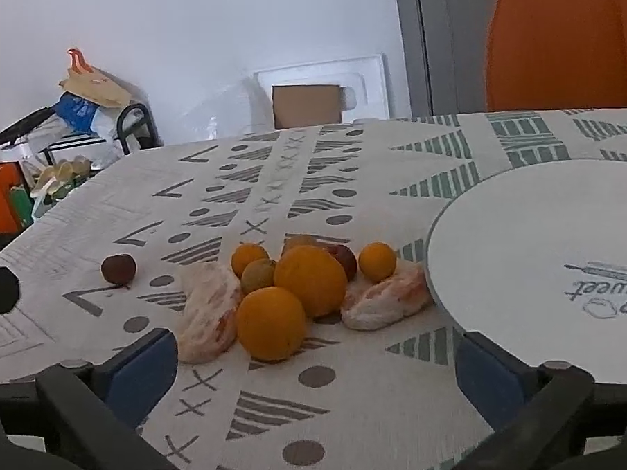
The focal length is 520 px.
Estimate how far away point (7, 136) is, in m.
1.85
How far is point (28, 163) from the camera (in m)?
1.95
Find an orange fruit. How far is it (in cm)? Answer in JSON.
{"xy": [271, 316], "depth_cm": 25.8}
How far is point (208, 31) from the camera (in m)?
1.74
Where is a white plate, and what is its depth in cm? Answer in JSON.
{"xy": [617, 269], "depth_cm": 26.4}
